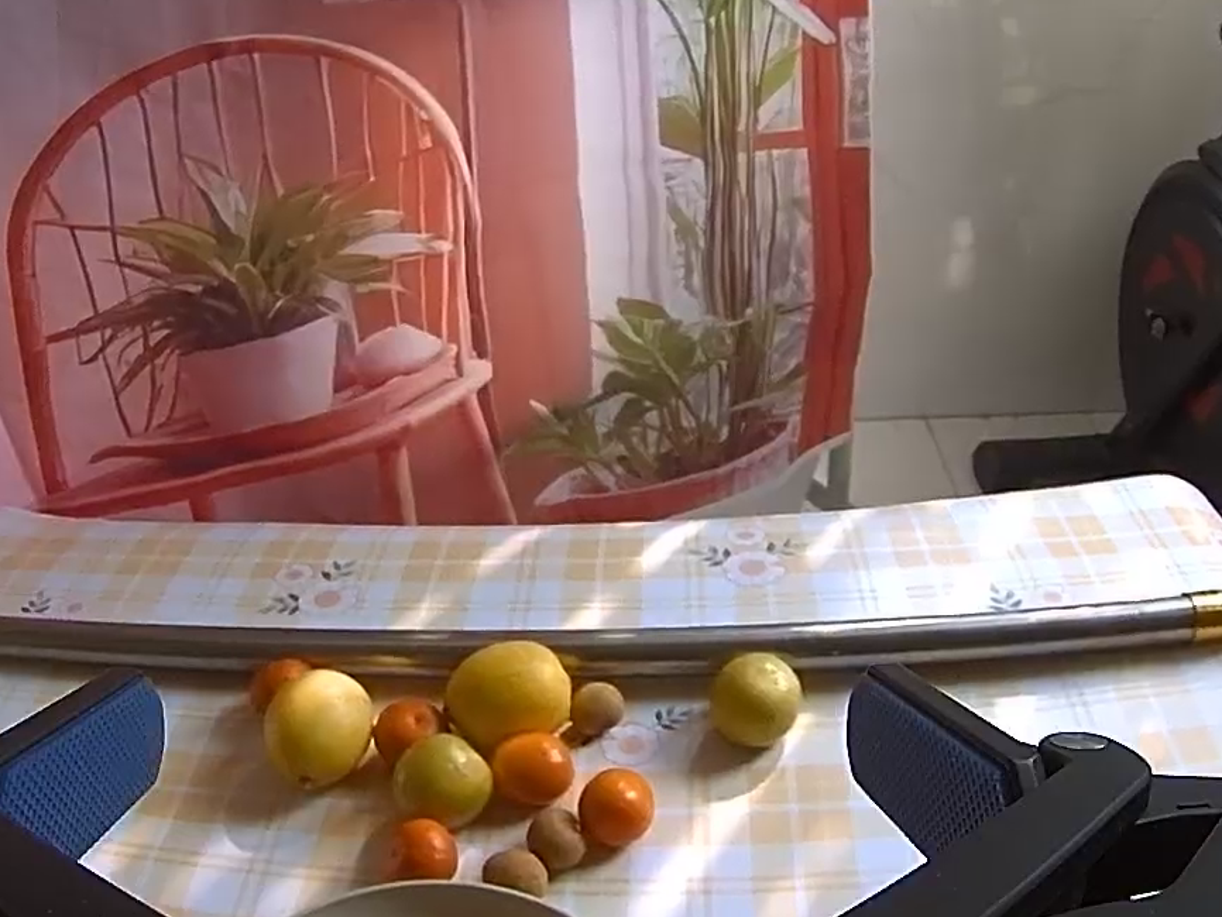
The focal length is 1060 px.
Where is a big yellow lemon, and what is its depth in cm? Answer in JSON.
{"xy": [508, 694], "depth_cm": 50.9}
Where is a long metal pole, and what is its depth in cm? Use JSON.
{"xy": [555, 638], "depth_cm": 56.3}
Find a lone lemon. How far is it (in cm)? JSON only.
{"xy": [755, 699], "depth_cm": 49.6}
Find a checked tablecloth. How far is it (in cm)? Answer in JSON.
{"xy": [807, 830], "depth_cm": 46.0}
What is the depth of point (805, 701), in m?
0.532
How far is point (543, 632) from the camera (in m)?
0.567
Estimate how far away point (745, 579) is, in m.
0.633
